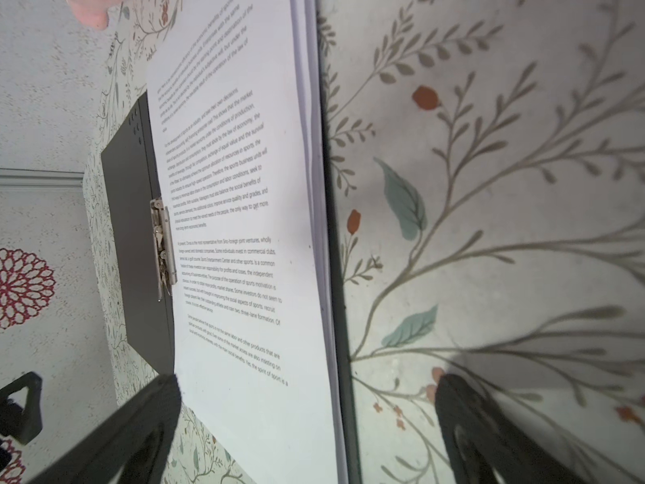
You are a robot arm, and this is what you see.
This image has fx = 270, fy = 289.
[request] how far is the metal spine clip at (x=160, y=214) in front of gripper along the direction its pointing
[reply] About 0.201m
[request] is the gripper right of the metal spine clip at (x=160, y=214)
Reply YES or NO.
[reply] YES
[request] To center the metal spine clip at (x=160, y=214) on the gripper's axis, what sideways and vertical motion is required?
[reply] 0.153m to the left, 0.020m down
